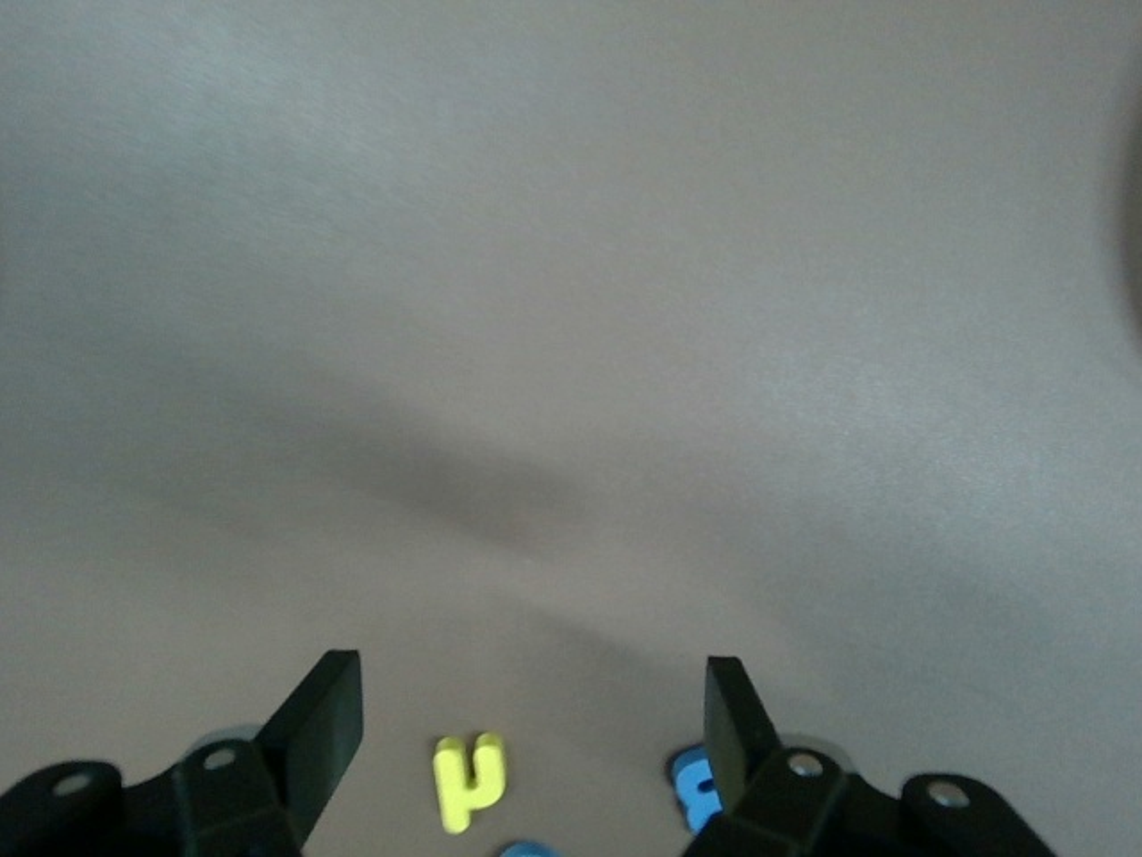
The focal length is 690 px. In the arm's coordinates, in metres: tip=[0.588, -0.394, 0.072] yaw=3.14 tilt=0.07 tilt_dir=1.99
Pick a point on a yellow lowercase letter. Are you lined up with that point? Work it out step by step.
Yellow lowercase letter: pixel (468, 781)
Where the gripper would land: (540, 580)
Offset right in the picture: about -0.029 m
Offset up in the picture: about -0.076 m
Picture right, in the arm's axes = (cos(yaw), sin(yaw)) = (cos(3.14), sin(3.14)) = (-1.000, 0.002)
Picture up, in the arm's axes = (-sin(yaw), cos(yaw)) = (-0.002, -1.000)
Move = offset right * picture right + offset up * picture up = -0.029 * (-1.000, 0.002) + (-0.076) * (-0.002, -1.000) = (0.029, 0.076) m
Target = tip + move = (0.588, -0.394) + (0.029, 0.076) = (0.617, -0.318) m
Length of the move = sqrt(0.029^2 + 0.076^2) = 0.081 m
Lined up (within 0.02 m)? 0.081 >= 0.02, so no
